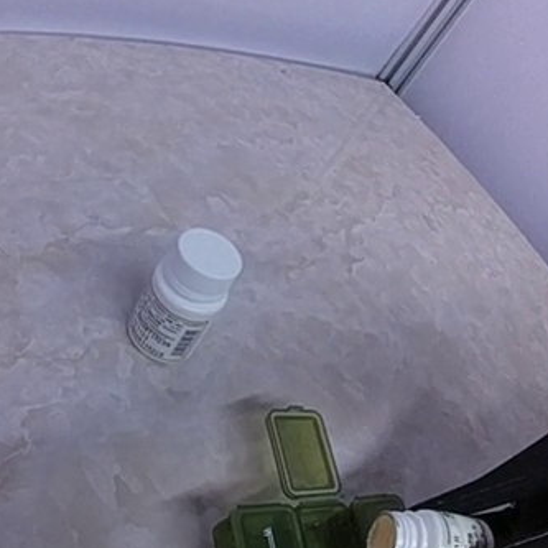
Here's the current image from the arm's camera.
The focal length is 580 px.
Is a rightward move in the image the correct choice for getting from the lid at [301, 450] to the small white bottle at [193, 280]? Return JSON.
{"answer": "no"}
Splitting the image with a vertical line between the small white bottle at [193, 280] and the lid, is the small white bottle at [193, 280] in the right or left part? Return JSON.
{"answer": "left"}
